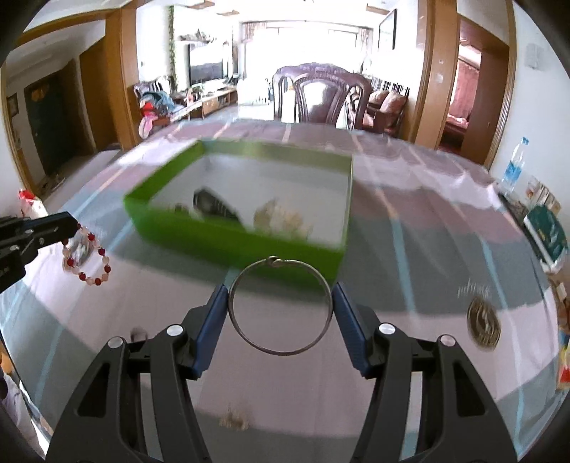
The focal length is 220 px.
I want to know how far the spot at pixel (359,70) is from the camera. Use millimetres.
3991
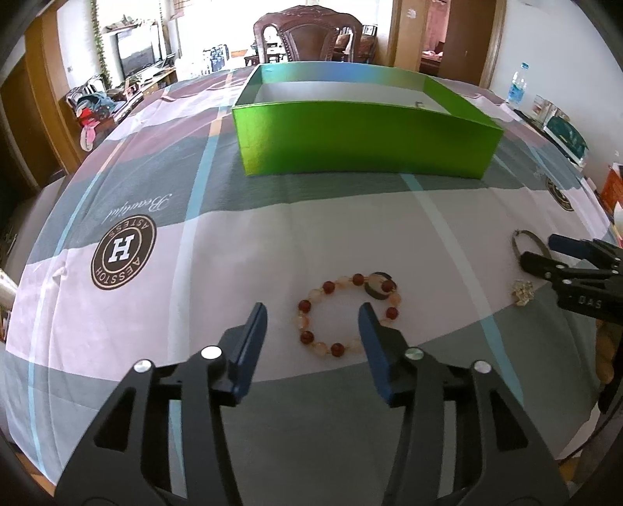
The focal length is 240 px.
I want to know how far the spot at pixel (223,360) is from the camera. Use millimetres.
69
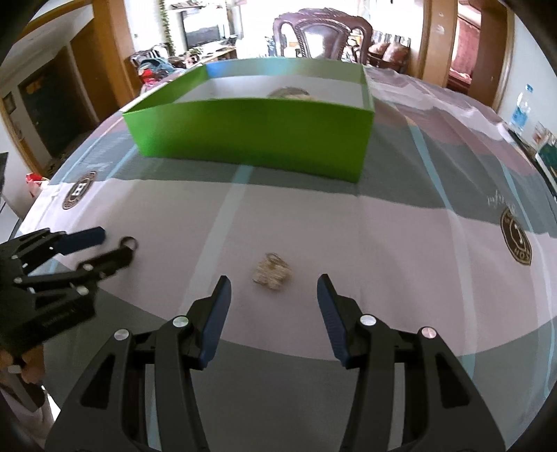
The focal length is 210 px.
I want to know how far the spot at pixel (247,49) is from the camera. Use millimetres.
3413
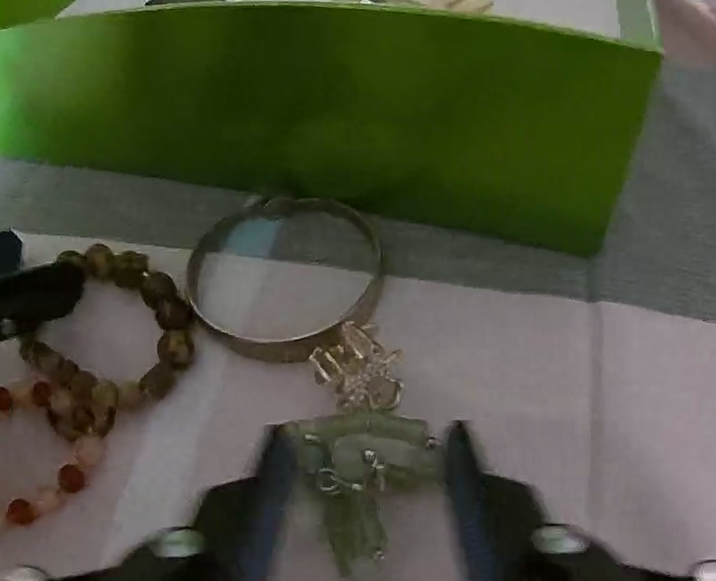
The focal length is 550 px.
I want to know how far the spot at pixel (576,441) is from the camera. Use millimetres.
125
